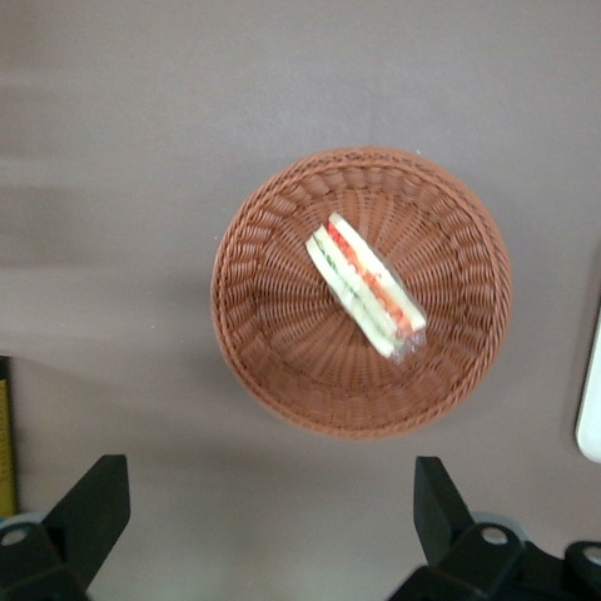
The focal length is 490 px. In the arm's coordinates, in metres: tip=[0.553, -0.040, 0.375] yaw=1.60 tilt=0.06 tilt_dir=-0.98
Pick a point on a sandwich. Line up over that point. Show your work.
Sandwich: pixel (366, 288)
Spot straight below the gripper: (315, 289)
Offset right in the image ≈ 0.048 m
Offset up in the image ≈ 0.014 m
Image right, in the arm's axes = (cos(yaw), sin(yaw)) = (cos(1.60), sin(1.60)) = (-0.029, 1.000)
Image up, in the arm's axes = (-sin(yaw), cos(yaw)) = (-1.000, -0.029)
Move = offset right × image right + offset up × image up = 0.048 × (-0.029, 1.000) + 0.014 × (-1.000, -0.029) = (-0.015, 0.048) m
Target = tip + move = (0.553, -0.040) + (-0.015, 0.048) = (0.538, 0.008) m
Length of the move = √((-0.015)² + 0.048²) = 0.050 m
Lined up already (within 0.02 m)? 0.050 ≥ 0.02, so no
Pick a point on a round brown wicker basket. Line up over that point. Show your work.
Round brown wicker basket: pixel (269, 364)
Spot straight below the gripper: (315, 289)
Offset right in the image ≈ -0.050 m
Offset up in the image ≈ -0.082 m
Image right, in the arm's axes = (cos(yaw), sin(yaw)) = (cos(1.60), sin(1.60)) = (-0.029, 1.000)
Image up, in the arm's axes = (-sin(yaw), cos(yaw)) = (-1.000, -0.029)
Move = offset right × image right + offset up × image up = -0.050 × (-0.029, 1.000) + (-0.082) × (-1.000, -0.029) = (0.083, -0.048) m
Target = tip + move = (0.553, -0.040) + (0.083, -0.048) = (0.636, -0.088) m
Length of the move = √(0.083² + (-0.048)²) = 0.096 m
Lined up already (within 0.02 m)? 0.096 ≥ 0.02, so no
